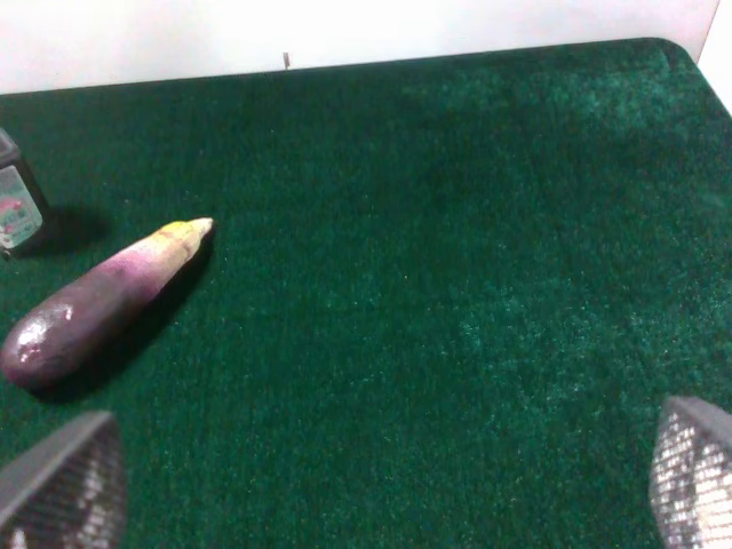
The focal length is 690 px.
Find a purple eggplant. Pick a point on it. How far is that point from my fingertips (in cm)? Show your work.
Where the fingertips would meet: at (390, 455), depth ≈ 12.0 cm
Purple eggplant: at (98, 308), depth ≈ 44.1 cm
Ahead = object depth − fingertip depth = 44.1 − 12.0 = 32.1 cm
Right of the fingertips ≈ -17.3 cm
Down from the fingertips ≈ -1.2 cm
Distance = √(ahead² + right² + down²) = √(32.1² + (-17.3)² + (-1.2)²) = 36.5 cm
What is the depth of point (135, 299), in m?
0.46
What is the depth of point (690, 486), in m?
0.12
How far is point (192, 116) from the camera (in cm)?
63.2
